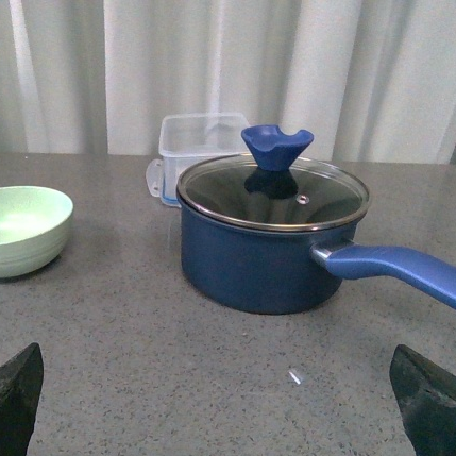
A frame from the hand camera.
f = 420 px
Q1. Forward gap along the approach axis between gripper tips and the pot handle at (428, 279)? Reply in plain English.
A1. The pot handle at (428, 279) is 13.9cm ahead.

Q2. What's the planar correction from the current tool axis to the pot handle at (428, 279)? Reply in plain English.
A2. It's 14.6cm to the right and 6.7cm down.

